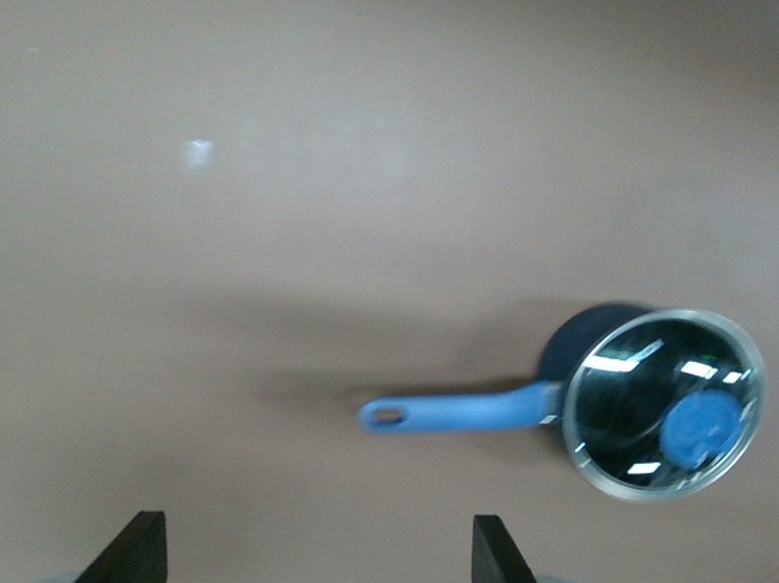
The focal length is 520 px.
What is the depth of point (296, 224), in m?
0.483
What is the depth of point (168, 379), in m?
0.508
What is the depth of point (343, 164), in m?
0.474
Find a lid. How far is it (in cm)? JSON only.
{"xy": [664, 401], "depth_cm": 44.1}
